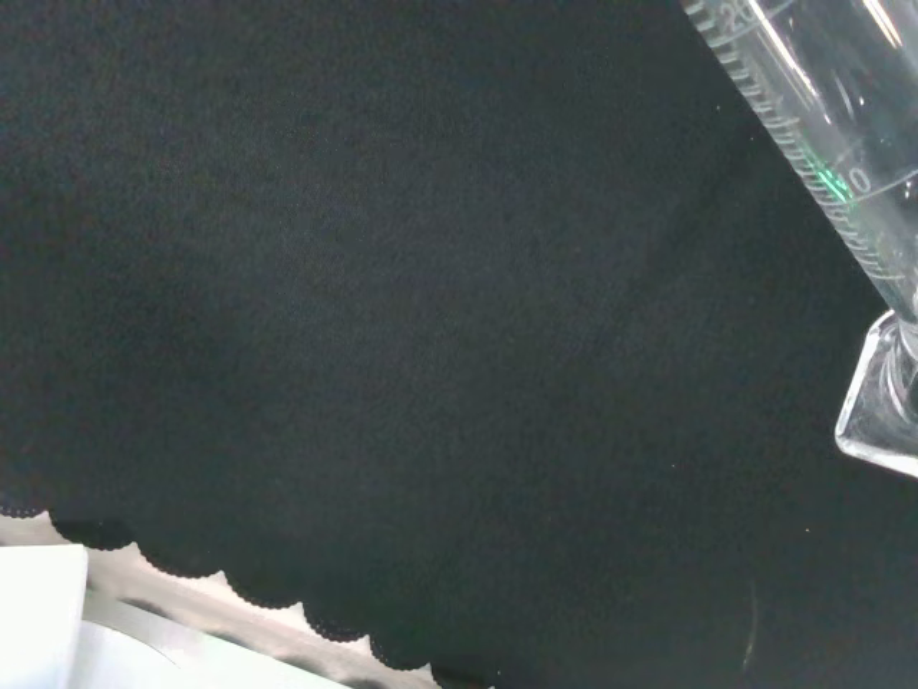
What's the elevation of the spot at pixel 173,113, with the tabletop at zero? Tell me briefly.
The spot at pixel 173,113 is 0.0cm above the tabletop.
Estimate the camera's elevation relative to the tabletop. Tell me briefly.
The camera is 30.0cm above the tabletop.
